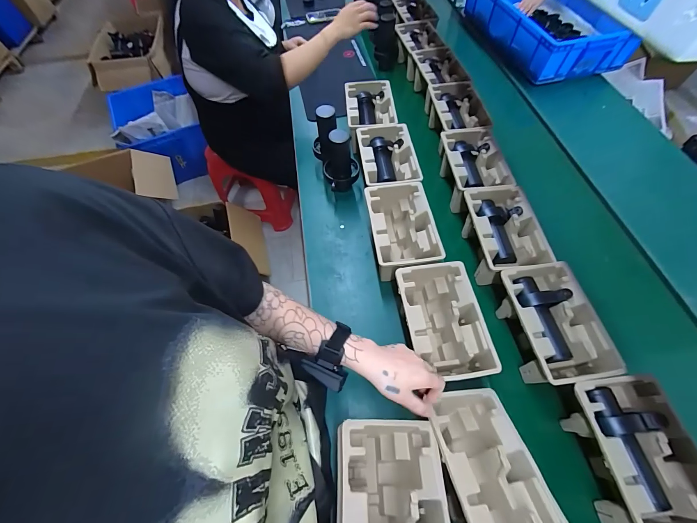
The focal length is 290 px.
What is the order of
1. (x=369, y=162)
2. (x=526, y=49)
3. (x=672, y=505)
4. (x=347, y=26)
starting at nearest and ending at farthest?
(x=672, y=505) → (x=369, y=162) → (x=347, y=26) → (x=526, y=49)

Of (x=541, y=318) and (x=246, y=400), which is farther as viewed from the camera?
(x=541, y=318)

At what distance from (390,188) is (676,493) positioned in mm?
729

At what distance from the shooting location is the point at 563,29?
4.393 feet

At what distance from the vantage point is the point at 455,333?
1.860ft

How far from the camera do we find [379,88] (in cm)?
93.0

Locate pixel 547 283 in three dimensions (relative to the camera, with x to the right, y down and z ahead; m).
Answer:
(0.432, 0.048, 0.636)

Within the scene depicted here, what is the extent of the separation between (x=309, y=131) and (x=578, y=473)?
1.145 meters

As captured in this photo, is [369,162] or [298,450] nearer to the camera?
[298,450]

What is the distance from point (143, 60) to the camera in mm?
2034

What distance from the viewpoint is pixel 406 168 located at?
0.795 metres

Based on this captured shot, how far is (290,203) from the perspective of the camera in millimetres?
1753

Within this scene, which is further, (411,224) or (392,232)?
(392,232)

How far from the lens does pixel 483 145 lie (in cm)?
80.6

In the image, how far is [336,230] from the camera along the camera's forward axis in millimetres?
803

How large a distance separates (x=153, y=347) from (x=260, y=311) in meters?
0.220

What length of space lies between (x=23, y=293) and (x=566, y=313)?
0.732m

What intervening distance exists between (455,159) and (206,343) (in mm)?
781

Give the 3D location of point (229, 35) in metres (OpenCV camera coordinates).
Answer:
(-0.362, -0.686, 0.891)

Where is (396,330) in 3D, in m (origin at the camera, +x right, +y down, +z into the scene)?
(0.106, 0.153, 0.646)

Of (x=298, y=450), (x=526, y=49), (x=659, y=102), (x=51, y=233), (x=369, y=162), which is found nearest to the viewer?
(x=51, y=233)

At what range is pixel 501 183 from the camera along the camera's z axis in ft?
2.477

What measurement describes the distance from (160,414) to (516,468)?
50.7 cm
